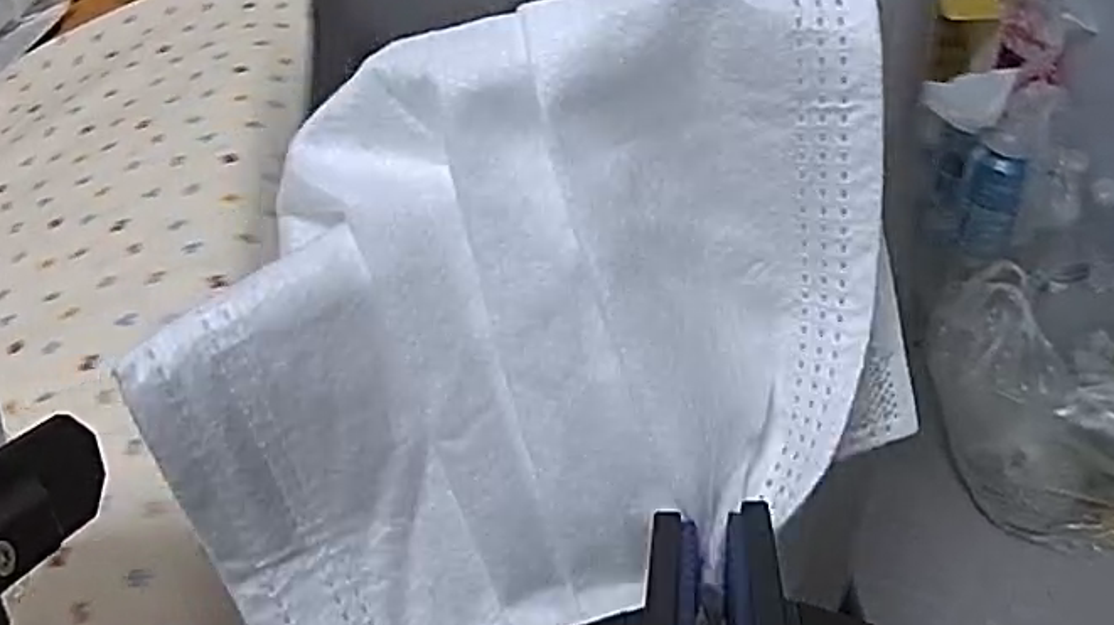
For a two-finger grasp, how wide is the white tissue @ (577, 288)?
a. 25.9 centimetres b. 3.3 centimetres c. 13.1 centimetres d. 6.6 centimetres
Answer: d. 6.6 centimetres
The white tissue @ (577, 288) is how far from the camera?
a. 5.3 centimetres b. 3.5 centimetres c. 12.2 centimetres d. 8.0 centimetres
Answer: c. 12.2 centimetres
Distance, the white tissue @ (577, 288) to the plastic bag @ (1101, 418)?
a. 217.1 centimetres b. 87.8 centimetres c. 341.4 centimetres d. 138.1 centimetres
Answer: b. 87.8 centimetres
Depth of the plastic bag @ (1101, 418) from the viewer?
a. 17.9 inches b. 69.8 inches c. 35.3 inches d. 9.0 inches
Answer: c. 35.3 inches
